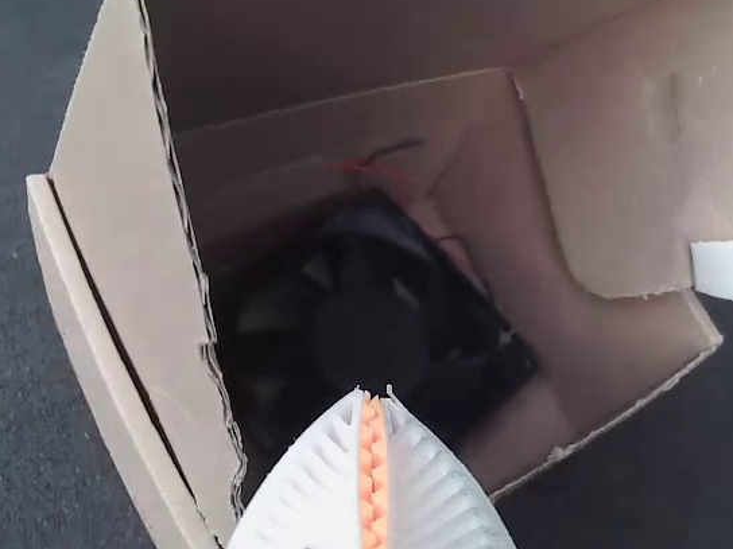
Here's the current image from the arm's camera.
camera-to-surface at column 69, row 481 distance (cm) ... 22.3
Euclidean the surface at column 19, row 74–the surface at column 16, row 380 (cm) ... 15.9
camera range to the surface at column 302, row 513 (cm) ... 11.6
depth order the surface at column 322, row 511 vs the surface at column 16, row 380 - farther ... surface at column 16, row 380
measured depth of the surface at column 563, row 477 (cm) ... 27.8
